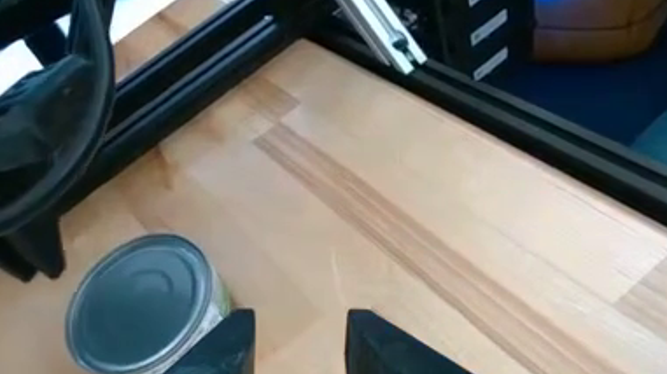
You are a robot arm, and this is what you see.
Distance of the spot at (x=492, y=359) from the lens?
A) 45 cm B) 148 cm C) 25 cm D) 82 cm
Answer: C
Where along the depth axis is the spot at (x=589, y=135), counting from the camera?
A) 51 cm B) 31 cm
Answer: B
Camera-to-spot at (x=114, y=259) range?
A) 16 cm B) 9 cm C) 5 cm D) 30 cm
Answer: D
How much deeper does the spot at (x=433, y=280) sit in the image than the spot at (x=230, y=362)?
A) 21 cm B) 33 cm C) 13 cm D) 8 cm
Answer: A
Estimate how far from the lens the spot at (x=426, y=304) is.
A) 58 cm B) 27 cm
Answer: B
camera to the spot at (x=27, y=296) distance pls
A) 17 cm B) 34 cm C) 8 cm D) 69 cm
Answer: B
